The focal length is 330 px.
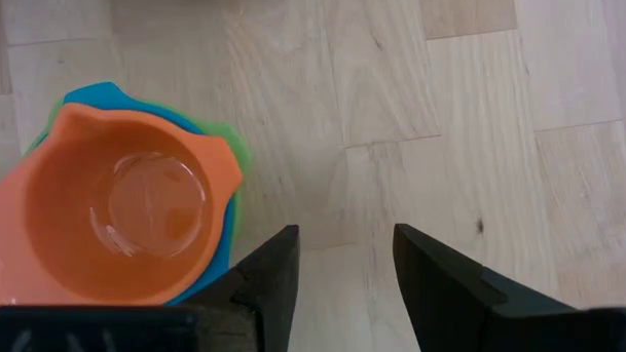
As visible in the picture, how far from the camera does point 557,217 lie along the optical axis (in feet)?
0.519

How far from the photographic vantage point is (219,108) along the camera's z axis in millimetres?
150

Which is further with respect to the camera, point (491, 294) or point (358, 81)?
point (358, 81)

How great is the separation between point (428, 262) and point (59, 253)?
0.357 ft

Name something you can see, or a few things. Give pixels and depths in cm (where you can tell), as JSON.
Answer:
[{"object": "orange cup", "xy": [126, 216], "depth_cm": 13.1}, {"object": "light blue cup", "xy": [100, 96]}]

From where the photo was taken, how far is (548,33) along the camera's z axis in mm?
163

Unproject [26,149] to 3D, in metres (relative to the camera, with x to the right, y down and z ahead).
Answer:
(-0.124, -0.012, 0.143)

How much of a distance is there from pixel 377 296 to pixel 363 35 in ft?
0.396

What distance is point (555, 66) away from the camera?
16.2 centimetres

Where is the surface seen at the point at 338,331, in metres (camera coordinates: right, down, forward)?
(0.012, 0.070, 0.148)

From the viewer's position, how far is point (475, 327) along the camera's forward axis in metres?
0.061

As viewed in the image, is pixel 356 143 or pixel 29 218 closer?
pixel 29 218

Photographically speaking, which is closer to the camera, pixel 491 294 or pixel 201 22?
pixel 491 294

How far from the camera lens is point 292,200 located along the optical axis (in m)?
0.150

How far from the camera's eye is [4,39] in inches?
5.69

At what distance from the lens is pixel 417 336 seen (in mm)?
87

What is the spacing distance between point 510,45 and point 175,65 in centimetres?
15.8
